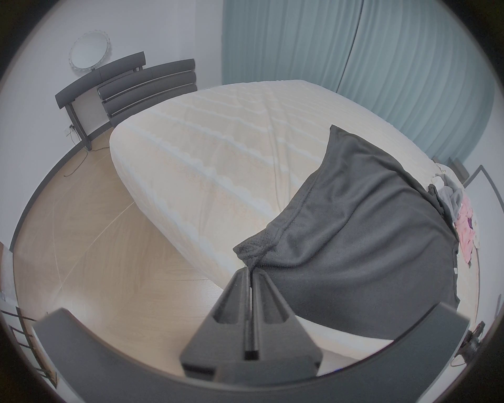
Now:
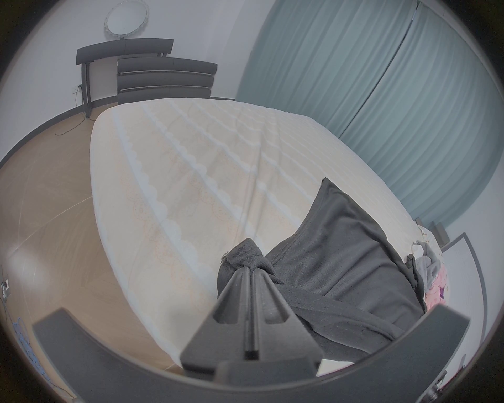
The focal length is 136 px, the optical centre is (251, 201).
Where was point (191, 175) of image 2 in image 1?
[223, 144]
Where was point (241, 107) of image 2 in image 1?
[235, 87]
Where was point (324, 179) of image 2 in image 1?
[332, 126]
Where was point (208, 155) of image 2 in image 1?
[229, 128]
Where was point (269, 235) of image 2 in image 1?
[300, 171]
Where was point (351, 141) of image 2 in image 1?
[349, 92]
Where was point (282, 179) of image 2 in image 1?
[295, 132]
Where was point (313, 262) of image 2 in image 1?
[341, 182]
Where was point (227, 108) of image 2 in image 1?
[224, 92]
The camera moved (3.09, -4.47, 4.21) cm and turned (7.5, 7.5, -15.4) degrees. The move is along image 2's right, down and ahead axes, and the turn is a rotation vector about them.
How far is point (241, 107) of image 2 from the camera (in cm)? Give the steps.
Same point in image 1: (235, 87)
Lens distortion: too large to triangulate
Depth: about 47.6 cm
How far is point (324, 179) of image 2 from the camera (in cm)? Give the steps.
Same point in image 1: (332, 126)
Lens distortion: too large to triangulate
Depth: about 30.4 cm
